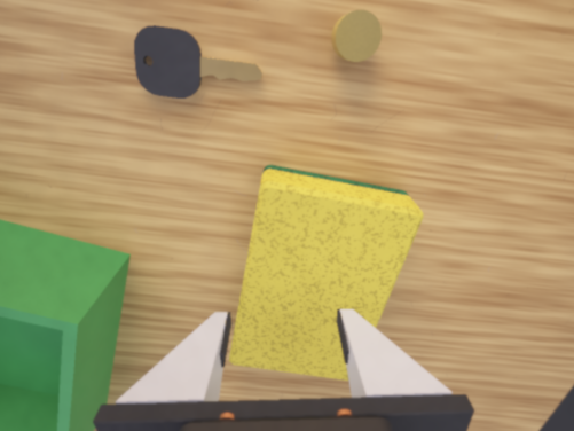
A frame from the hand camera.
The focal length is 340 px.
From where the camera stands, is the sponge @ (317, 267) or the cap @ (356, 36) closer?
The cap.

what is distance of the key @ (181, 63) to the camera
I'd say 0.140 m.

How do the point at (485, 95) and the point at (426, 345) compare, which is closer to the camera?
The point at (485, 95) sits closer.

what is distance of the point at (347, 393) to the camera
The depth is 0.239 m.

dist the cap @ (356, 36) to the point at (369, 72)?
About 0.021 m.

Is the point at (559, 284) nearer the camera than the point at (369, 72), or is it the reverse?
Closer: the point at (369, 72)

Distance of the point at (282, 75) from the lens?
Roughly 0.145 m from the viewpoint.

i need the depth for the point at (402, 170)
That's 0.164 m.

